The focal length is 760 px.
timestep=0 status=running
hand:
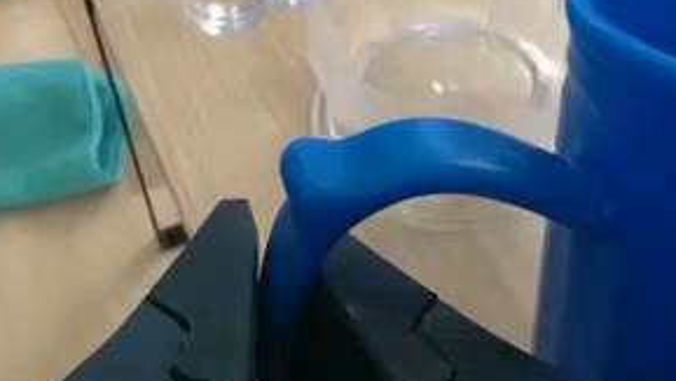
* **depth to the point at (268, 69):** 8.2 inches.
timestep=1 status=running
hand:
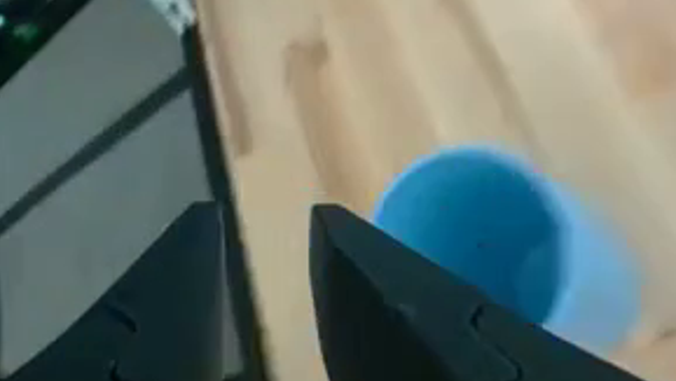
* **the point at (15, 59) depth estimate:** 27.3 inches.
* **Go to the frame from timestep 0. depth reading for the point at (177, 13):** 8.7 inches.
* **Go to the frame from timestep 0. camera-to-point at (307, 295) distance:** 3.5 inches.
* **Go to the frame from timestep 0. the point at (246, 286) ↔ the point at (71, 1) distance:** 16.6 inches.
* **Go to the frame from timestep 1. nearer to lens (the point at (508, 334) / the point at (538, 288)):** The point at (508, 334).
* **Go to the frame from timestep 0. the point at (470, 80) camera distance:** 7.8 inches.
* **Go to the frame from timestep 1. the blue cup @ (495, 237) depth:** 13.2 inches.
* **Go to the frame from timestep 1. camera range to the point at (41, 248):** 80.0 inches.
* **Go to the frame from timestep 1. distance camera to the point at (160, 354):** 2.5 inches.
